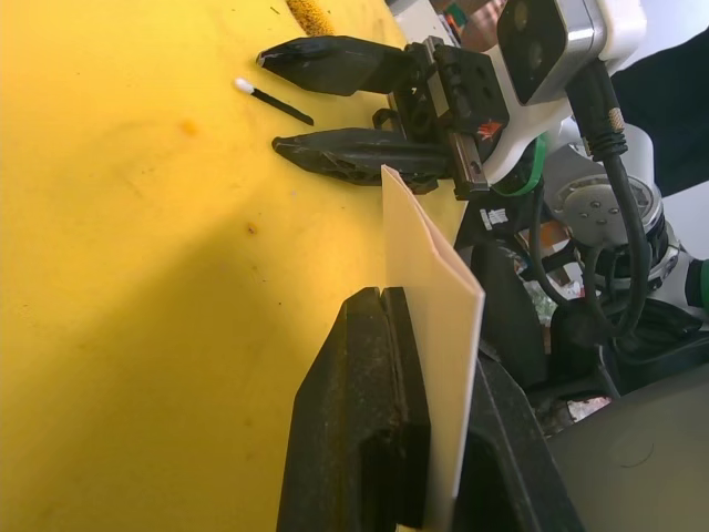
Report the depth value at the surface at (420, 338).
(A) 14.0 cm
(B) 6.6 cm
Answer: B
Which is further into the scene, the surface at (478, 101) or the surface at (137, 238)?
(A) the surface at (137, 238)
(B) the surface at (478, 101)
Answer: B
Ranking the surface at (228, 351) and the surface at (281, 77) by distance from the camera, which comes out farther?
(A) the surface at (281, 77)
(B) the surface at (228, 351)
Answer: A
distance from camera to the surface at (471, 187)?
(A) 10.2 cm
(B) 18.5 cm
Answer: B
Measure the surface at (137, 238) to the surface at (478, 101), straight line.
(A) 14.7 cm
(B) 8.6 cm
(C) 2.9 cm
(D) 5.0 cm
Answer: A
